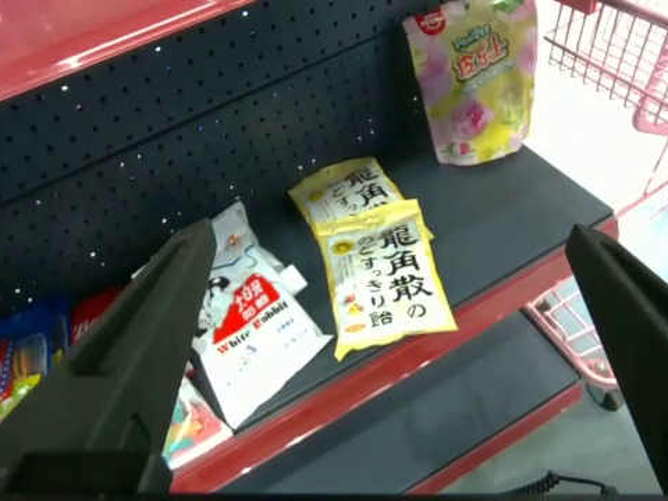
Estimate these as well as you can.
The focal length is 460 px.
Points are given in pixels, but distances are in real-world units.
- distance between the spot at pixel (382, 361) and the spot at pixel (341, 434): 0.404 m
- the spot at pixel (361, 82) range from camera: 0.603 m
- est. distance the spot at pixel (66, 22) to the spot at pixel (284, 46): 0.393 m
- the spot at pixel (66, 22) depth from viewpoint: 0.172 m
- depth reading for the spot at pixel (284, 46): 0.533 m
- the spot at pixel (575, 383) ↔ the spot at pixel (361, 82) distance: 0.634 m
